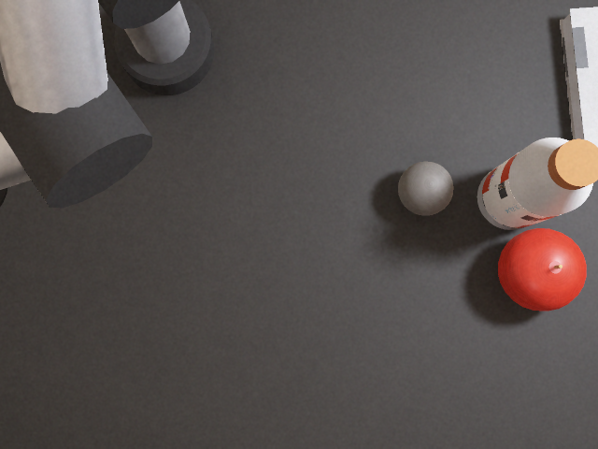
[request] Judging from the image, how far is the ball at 425,188 from the bottle at 540,182 in millimeters? Just the number.
[reply] 95
[request] Judging from the image, how far is the spot at pixel 495,0 from the spot at pixel 570,116 in millimeters? Just the number.
[reply] 116
[request] Judging from the image, how far is the spot at pixel 178,50 from the spot at pixel 565,147 in millimeters? Just the number.
[reply] 292
[request] Judging from the image, how far is the spot at pixel 371,56 from the spot at pixel 444,179 in millimeters? Just the number.
[reply] 128
[request] Where along the depth axis is the ball at 425,188, counting from the camera in millimeters? Just the number.
[reply] 547
